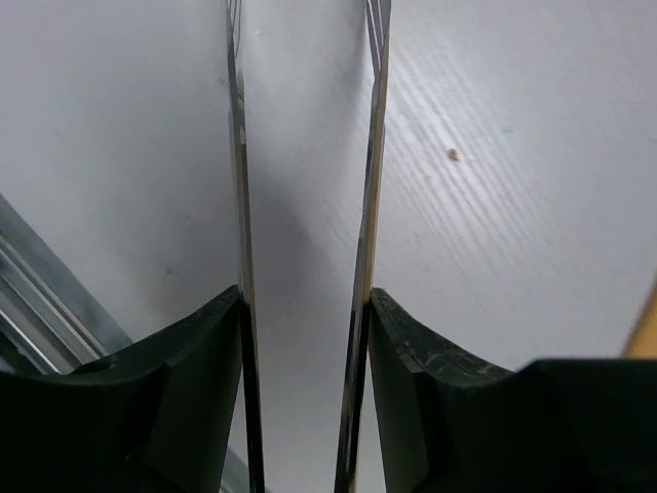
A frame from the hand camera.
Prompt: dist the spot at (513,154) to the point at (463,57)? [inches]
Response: 2 inches

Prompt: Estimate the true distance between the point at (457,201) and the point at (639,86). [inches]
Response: 4 inches

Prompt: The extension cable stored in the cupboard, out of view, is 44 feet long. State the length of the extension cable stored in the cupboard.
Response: The extension cable is 44 feet long.

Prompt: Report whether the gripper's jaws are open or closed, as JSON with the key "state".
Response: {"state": "open"}

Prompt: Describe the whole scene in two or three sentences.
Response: A pair of dark gripper fingers reaches out over a plain, pale grey surface that has a small brownish speck on it. Metallic-looking strips run diagonally across the lower left corner, and part of something yellowish-orange shows at the right edge.

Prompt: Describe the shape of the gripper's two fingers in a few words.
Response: Long, thin and narrow strips

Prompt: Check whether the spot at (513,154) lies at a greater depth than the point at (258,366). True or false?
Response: false

